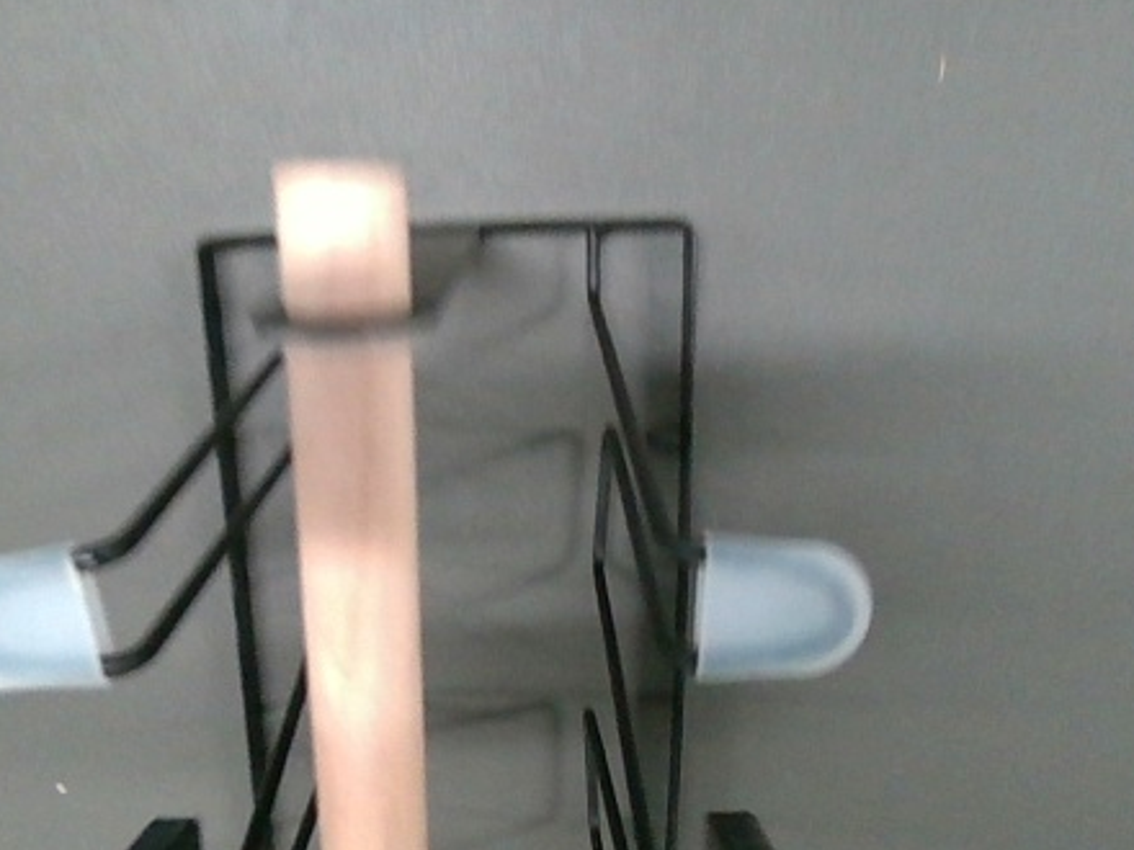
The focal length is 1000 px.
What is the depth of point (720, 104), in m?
0.26
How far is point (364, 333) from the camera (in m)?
0.10
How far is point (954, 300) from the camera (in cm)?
27.7
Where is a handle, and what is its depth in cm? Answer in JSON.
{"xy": [354, 585], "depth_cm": 11.2}
